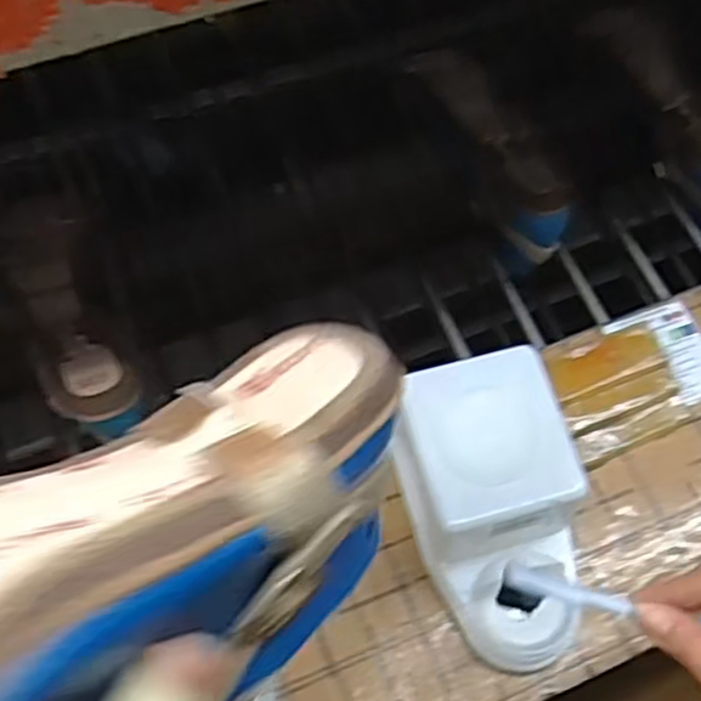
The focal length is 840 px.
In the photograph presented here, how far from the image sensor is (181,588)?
22.1 centimetres

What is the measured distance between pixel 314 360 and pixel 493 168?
502mm

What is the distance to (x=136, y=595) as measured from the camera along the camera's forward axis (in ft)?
0.678

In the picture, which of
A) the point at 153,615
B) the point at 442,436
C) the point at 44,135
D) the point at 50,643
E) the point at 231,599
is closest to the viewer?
the point at 50,643

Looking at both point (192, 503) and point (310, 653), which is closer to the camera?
point (192, 503)

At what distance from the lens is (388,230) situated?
1018 mm

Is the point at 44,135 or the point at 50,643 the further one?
the point at 44,135

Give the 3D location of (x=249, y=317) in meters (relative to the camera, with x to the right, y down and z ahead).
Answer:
(-0.118, -0.037, 1.026)

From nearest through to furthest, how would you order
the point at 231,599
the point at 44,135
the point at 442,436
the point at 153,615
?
the point at 153,615
the point at 231,599
the point at 442,436
the point at 44,135

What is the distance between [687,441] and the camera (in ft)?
1.995

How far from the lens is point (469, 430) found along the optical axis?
511 millimetres

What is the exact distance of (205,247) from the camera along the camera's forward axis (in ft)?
3.251

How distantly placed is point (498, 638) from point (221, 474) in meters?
0.357

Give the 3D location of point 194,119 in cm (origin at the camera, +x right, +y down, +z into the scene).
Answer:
(-16.4, -24.6, 94.2)

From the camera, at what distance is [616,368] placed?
603 mm

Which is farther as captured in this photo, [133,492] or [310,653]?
[310,653]

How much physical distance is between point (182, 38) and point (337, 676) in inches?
26.05

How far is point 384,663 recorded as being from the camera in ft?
1.806

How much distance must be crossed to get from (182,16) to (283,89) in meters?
0.655

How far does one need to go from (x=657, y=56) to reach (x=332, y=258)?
0.425 m

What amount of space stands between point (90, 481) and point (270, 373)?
7.0 cm

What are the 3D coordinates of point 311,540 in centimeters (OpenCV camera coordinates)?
(-1.2, 5.9, 25.7)

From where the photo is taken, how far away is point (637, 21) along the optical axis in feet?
2.726
